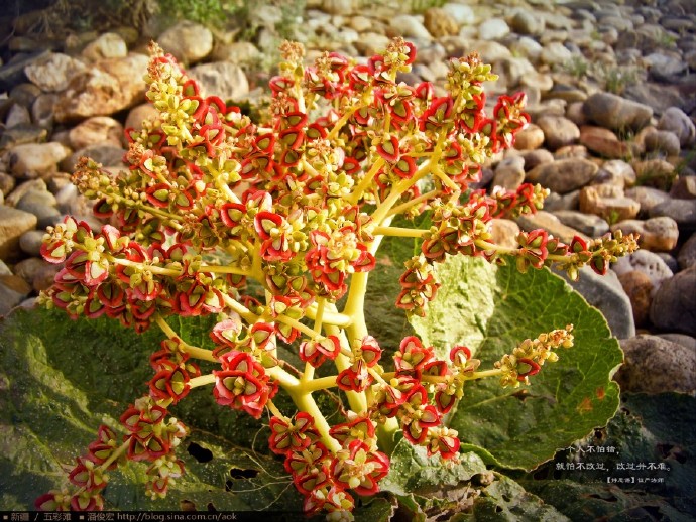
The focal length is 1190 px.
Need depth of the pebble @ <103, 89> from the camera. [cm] It's roughly 127.1 centimeters from the lens.
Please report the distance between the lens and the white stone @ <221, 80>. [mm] It's about 1381 millimeters away.
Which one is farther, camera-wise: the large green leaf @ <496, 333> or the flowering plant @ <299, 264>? My answer is the large green leaf.
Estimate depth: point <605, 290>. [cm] The depth is 95.2 centimeters.
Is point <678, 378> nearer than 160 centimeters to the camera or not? Yep.
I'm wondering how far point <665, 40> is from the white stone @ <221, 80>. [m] Just about 0.635 meters.
